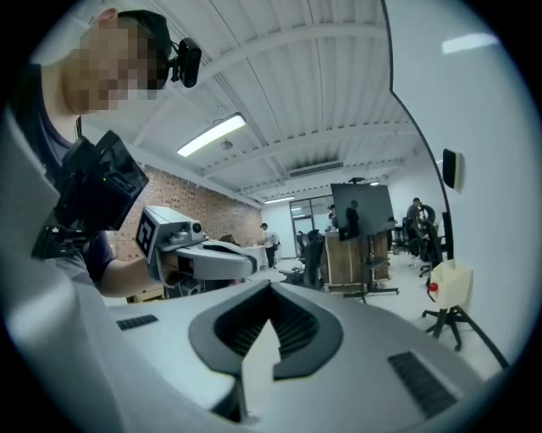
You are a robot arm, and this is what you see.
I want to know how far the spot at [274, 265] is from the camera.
Approx. 4.38 m.
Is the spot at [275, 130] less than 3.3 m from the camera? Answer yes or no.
Yes.
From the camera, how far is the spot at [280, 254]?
Approx. 4.60 m.
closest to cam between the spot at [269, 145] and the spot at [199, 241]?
The spot at [199, 241].
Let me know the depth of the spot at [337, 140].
Approx. 2.32 m.
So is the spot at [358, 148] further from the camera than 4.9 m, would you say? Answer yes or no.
No.
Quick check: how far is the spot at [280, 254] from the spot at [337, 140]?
Approx. 3.97 m.
